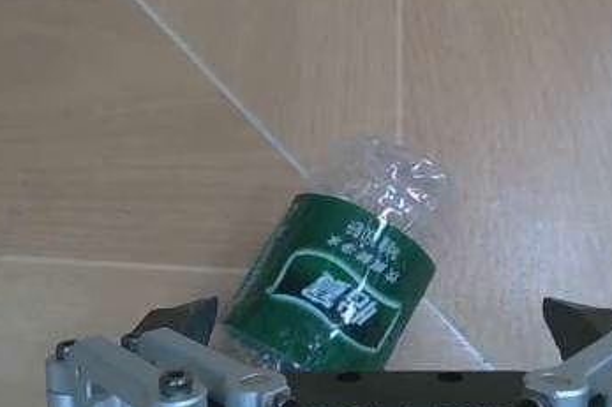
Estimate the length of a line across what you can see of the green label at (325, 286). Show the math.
Actual span ≈ 5.4 cm
Edge pixels: (263, 253), (403, 328)
Span in pixels = √((403 − 263)² + (328 − 253)²) = 159 px
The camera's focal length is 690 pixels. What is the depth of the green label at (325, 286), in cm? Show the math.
Distance = focal length × actual span ÷ span in pixels = 690 × 5.4 ÷ 159 = 23.4 cm
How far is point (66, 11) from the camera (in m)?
0.326
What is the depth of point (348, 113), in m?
0.316
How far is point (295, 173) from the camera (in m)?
0.302
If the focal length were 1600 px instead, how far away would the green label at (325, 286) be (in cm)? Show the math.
Distance = focal length × actual span ÷ span in pixels = 1600 × 5.4 ÷ 159 = 54.3 cm
